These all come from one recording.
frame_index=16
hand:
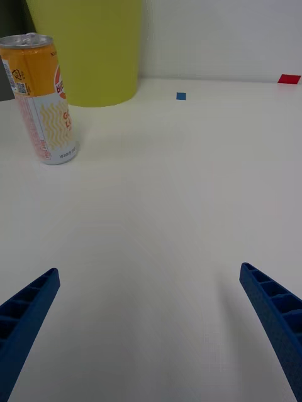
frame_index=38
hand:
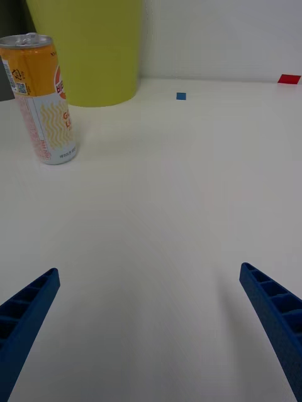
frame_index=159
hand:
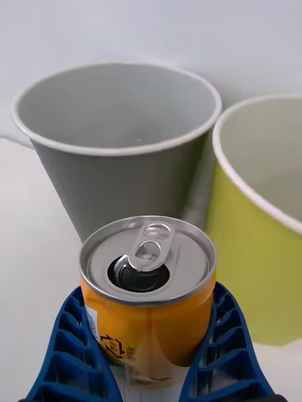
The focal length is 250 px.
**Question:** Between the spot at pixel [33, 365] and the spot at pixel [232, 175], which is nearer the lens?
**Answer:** The spot at pixel [232, 175]

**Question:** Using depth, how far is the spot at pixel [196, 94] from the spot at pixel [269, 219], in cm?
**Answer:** Roughly 18.8 cm

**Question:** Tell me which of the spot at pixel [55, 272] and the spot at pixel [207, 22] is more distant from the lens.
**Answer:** The spot at pixel [55, 272]

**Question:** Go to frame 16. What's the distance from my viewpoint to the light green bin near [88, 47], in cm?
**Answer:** Roughly 37.7 cm

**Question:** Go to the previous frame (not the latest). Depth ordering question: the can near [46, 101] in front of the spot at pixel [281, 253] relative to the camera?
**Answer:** No

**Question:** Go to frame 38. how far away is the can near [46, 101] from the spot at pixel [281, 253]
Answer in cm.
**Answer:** Roughly 27.7 cm

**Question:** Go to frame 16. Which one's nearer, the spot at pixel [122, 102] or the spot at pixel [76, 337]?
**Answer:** The spot at pixel [76, 337]

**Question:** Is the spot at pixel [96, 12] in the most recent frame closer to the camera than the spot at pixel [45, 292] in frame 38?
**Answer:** No

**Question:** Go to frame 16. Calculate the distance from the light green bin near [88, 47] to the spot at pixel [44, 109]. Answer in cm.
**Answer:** Roughly 18.1 cm

